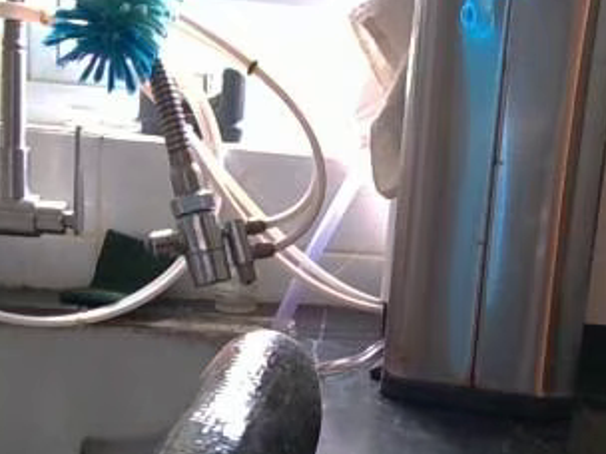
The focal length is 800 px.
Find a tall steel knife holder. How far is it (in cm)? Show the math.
Location: (515, 40)
Opposite edges: (406, 169), (598, 187)
Size in pixels = sqrt((598 - 406)^2 + (187 - 169)^2) = 193 px
Physical size: about 10.4 cm
Distance = focal length * physical size / size in pixels = 800 * 10.4 / 193 = 43.1 cm
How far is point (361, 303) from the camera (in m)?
0.580
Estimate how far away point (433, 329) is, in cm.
43.8
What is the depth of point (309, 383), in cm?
9.6
